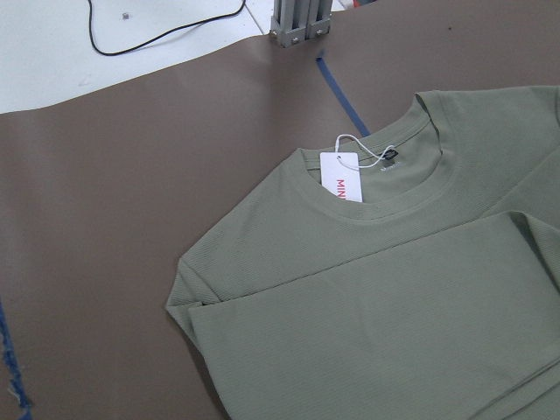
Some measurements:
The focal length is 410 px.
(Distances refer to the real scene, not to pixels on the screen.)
The direct distance between point x=387, y=127 and point x=402, y=337 works out to 22.6 centimeters.
The direct distance between point x=557, y=368 and point x=130, y=43 works out to 66.4 centimeters.
The direct distance between point x=381, y=258 and point x=365, y=234 works out to 2.8 centimeters.
